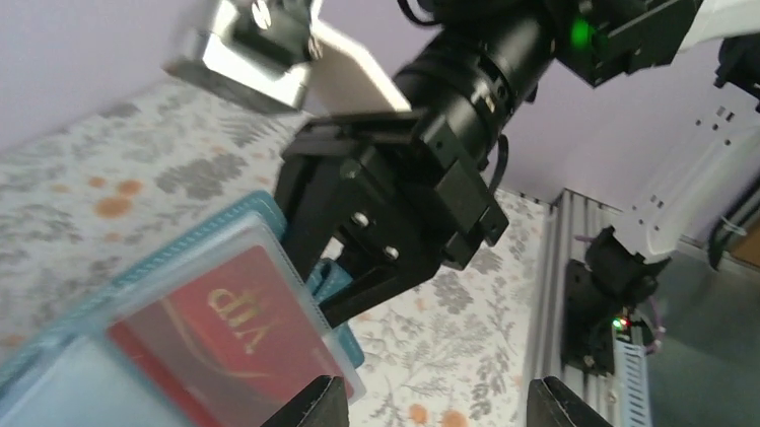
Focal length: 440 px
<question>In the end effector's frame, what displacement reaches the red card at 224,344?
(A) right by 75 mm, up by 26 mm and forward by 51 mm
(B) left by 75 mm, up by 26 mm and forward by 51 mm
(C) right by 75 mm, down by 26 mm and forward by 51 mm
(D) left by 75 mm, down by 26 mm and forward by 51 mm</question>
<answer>D</answer>
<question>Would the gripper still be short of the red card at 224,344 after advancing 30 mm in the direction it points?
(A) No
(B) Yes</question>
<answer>B</answer>
